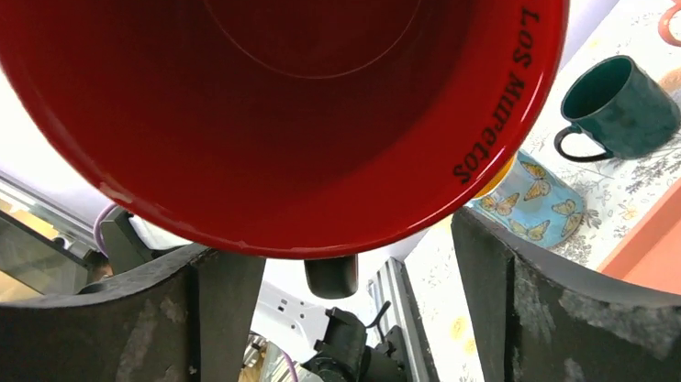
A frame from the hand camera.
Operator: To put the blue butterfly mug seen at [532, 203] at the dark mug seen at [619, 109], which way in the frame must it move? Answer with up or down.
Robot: Up
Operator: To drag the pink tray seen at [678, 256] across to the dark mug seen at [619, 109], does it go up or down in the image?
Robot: Up
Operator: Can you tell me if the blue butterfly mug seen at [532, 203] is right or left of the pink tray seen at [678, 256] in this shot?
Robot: Left
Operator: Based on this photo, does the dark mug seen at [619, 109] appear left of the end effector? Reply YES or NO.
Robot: NO
